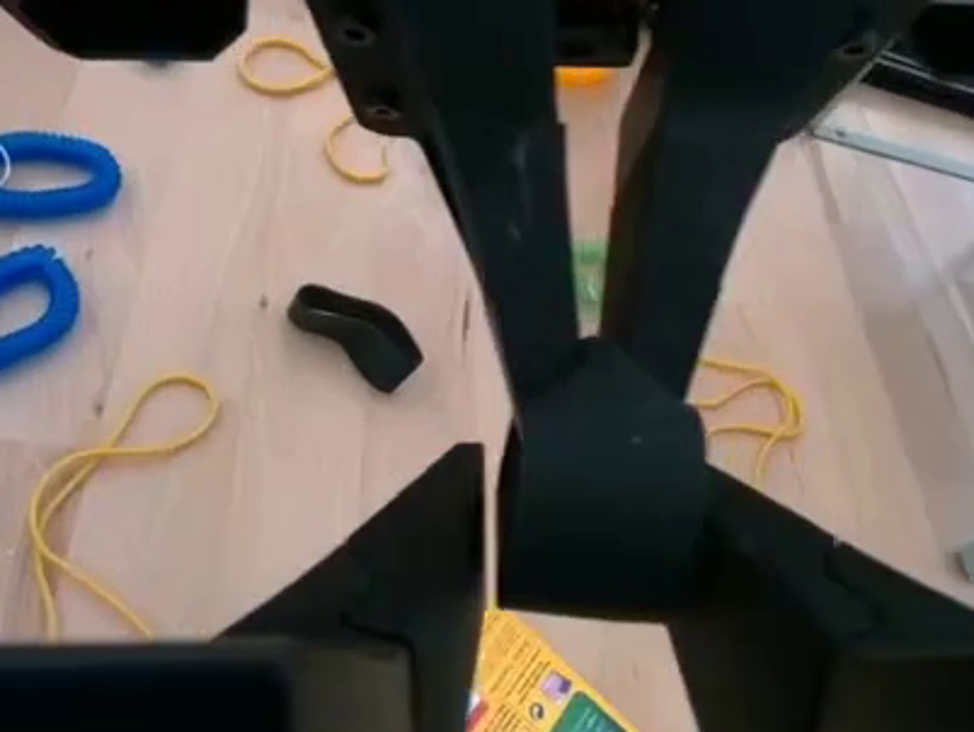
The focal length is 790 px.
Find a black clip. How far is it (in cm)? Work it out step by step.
Position in the image: (340, 316)
Opposite edges: (303, 287), (411, 373)
Span in pixels = sqrt((411 - 303)**2 + (373 - 287)**2) = 138 px
Real span ~ 5.6 cm
Depth = focal length * real span / span in pixels = 790 * 5.6 / 138 = 32.1 cm
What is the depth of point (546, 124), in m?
0.093
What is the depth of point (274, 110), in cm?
38.5
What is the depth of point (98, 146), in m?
0.329
